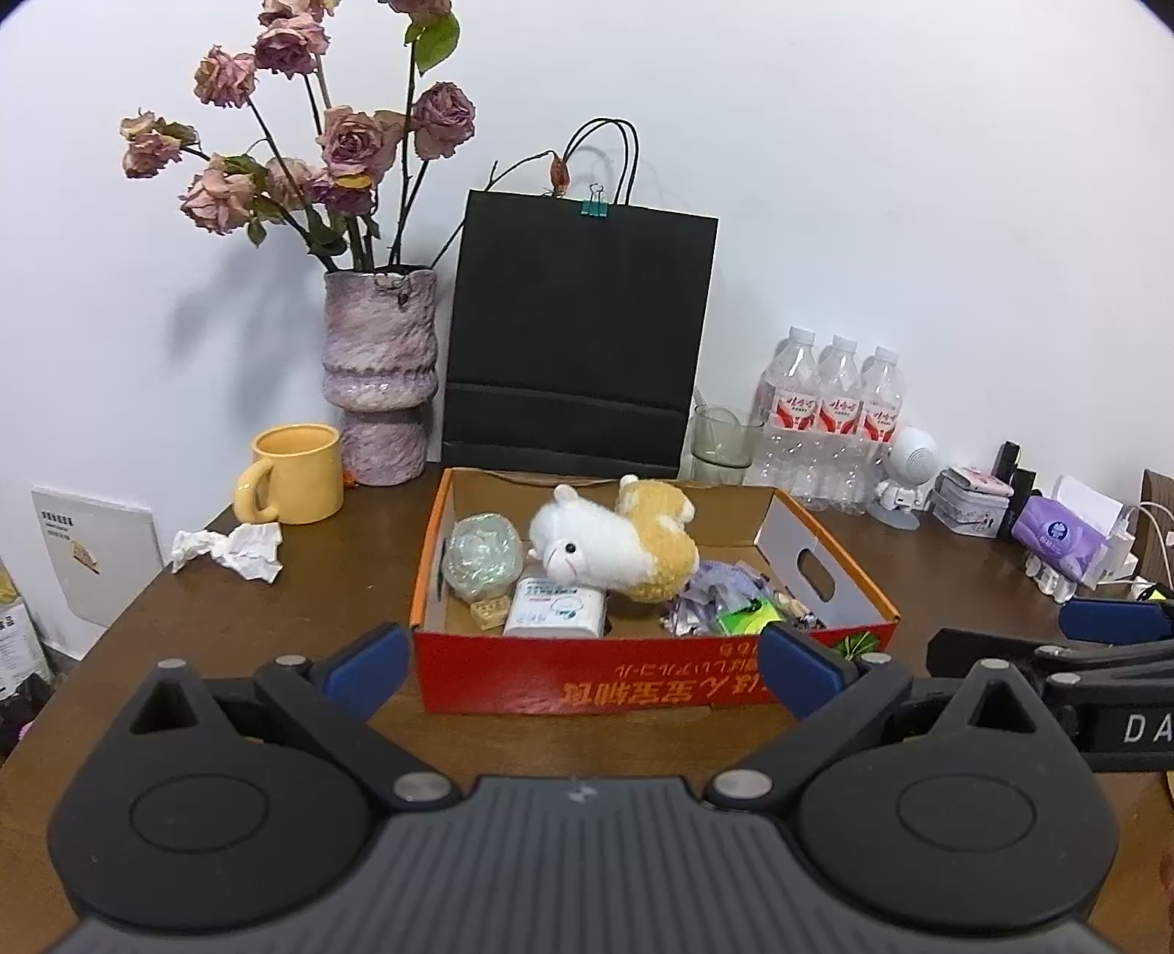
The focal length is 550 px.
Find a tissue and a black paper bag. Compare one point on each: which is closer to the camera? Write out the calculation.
Tissue: pixel (246, 551), depth ~ 41.7 cm
Black paper bag: pixel (577, 316), depth ~ 52.4 cm
Compare the depths: 41.7 < 52.4
Closer: tissue
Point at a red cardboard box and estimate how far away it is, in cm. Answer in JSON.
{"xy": [470, 671], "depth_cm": 29.9}
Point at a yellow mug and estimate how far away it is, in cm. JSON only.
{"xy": [291, 481], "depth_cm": 47.6}
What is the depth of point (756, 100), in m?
0.51
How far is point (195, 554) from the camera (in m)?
0.41
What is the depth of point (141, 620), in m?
0.33
